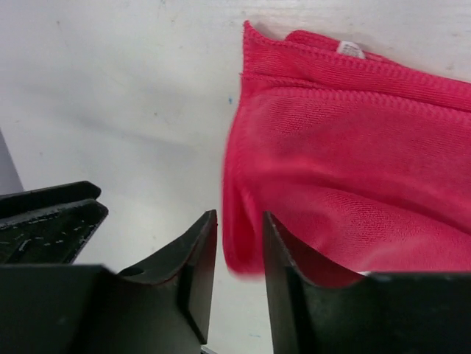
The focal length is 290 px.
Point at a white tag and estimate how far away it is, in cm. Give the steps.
Location: (349, 48)
Opposite edges: (338, 46), (363, 51)
Span in the image = √((363 - 338)² + (51 - 46)²) = 25 px
Physical span ≈ 1.3 cm
Distance from the camera = focal length · physical span / span in the image = 290 · 1.3 / 25 = 15.1 cm
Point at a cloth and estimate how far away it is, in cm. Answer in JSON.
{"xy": [350, 147], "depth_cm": 17.5}
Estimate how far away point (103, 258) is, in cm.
42.7
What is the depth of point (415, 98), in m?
0.155
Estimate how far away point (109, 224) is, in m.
0.375
